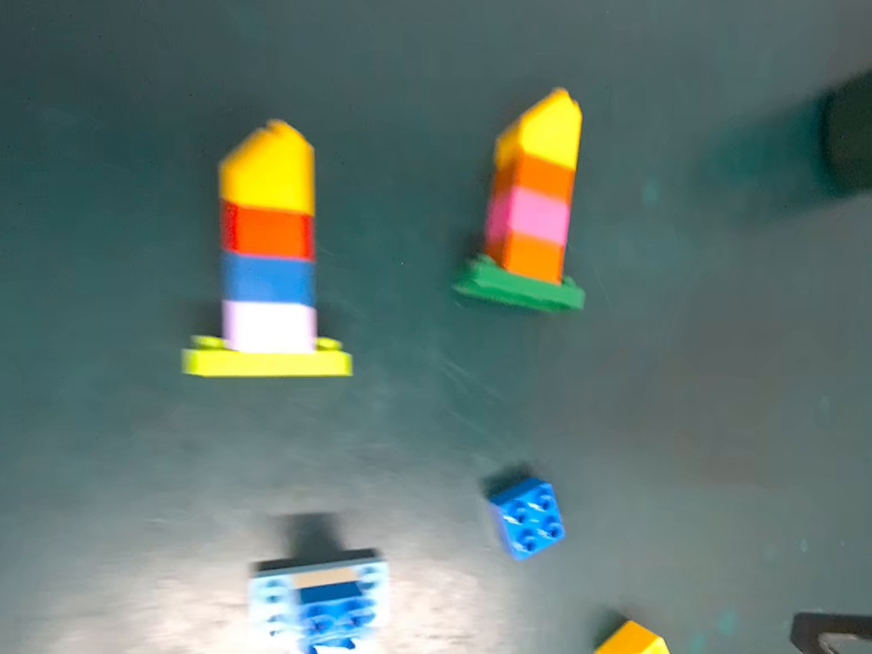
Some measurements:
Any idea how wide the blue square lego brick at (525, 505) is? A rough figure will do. 0.03 meters
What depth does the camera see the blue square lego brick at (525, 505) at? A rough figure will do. 0.32 meters
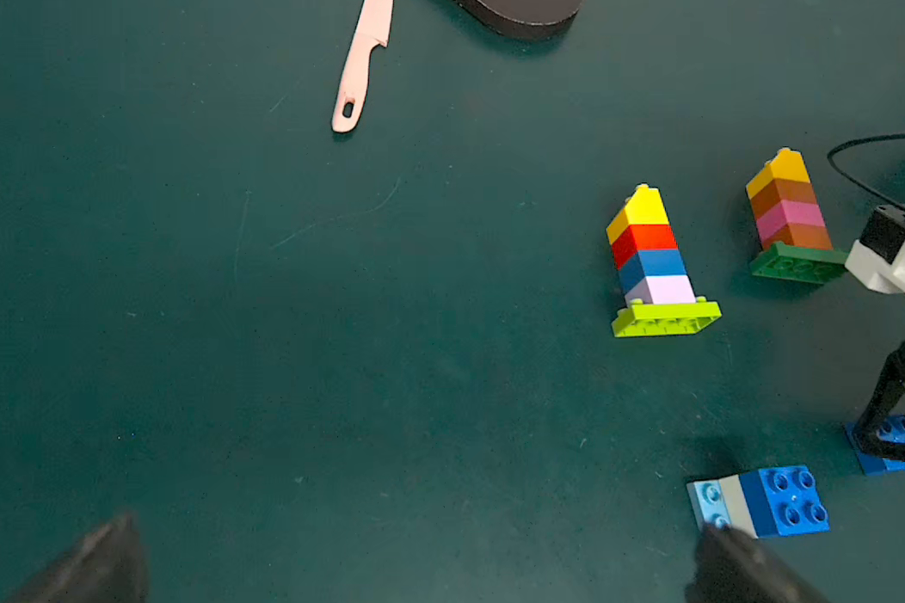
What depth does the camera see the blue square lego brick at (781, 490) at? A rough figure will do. 0.32 meters
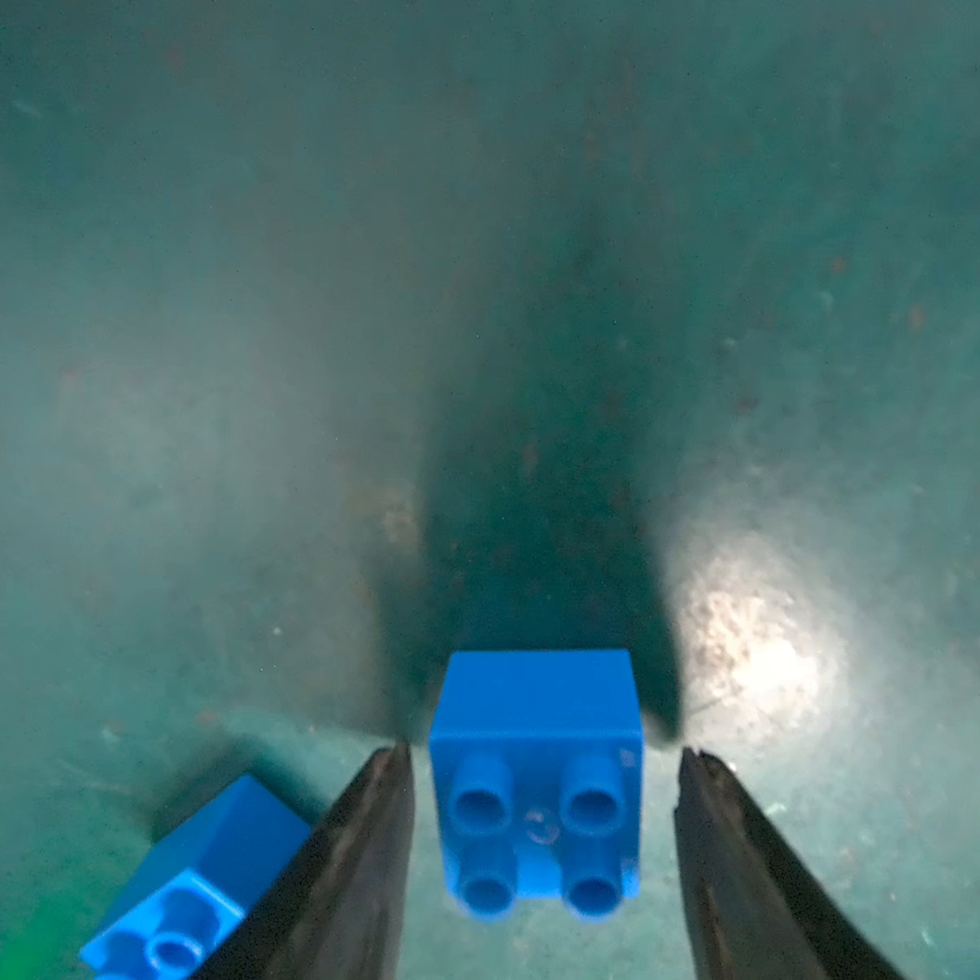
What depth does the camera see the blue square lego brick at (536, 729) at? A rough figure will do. 0.08 meters
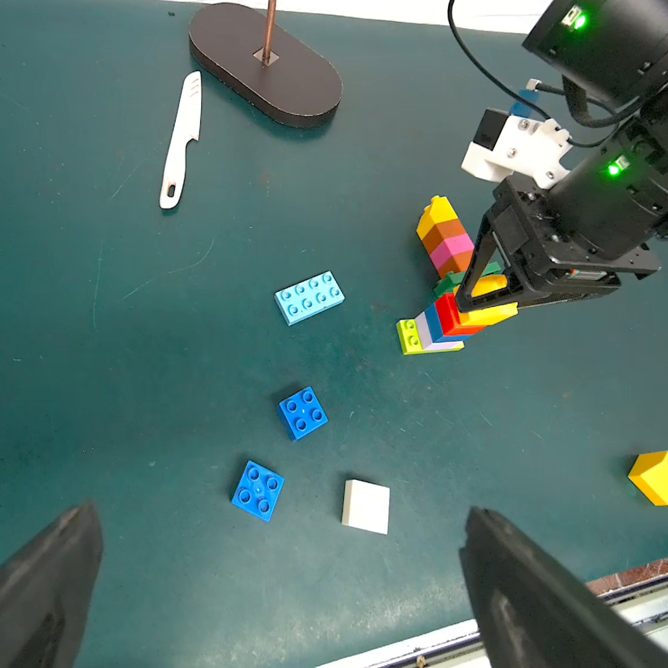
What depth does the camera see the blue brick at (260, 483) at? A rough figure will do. 0.30 meters
